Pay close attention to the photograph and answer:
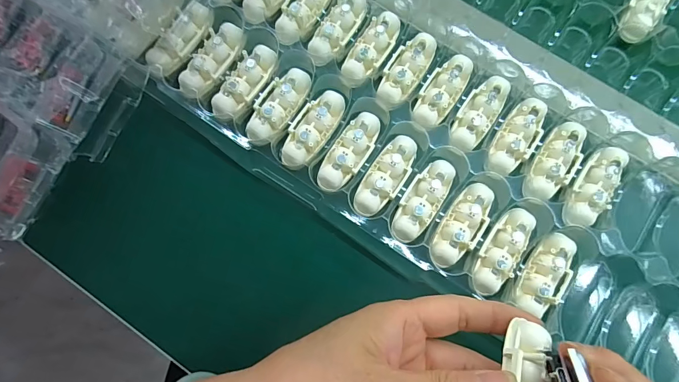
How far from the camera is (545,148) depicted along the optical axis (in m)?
0.26

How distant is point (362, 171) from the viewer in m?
0.26

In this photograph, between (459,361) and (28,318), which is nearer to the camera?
(459,361)

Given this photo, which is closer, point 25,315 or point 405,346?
point 405,346

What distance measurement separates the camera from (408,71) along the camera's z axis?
265 millimetres

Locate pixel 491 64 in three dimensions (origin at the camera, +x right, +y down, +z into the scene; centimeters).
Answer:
(11.5, -9.5, 27.8)

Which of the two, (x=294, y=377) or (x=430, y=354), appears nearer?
(x=294, y=377)

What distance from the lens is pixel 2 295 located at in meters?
1.00

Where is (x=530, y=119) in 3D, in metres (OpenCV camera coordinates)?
(0.133, -0.050, 0.256)

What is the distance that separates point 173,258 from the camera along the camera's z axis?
0.28 meters

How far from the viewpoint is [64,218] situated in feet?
0.83

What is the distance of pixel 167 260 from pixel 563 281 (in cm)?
28.0

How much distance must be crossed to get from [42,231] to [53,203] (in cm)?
2.1

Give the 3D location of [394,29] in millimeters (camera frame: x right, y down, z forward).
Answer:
(41, -120, 274)

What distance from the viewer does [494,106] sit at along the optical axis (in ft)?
0.86

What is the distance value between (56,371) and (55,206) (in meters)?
1.17

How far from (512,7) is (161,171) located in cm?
30.4

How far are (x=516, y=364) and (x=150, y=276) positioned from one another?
0.25 metres

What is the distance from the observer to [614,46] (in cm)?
28.1

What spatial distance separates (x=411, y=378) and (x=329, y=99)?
18.6 cm

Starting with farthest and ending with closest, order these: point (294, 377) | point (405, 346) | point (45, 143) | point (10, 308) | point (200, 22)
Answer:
point (10, 308)
point (200, 22)
point (45, 143)
point (405, 346)
point (294, 377)

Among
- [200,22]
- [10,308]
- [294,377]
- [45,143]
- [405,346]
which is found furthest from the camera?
[10,308]

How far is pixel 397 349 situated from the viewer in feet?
0.58
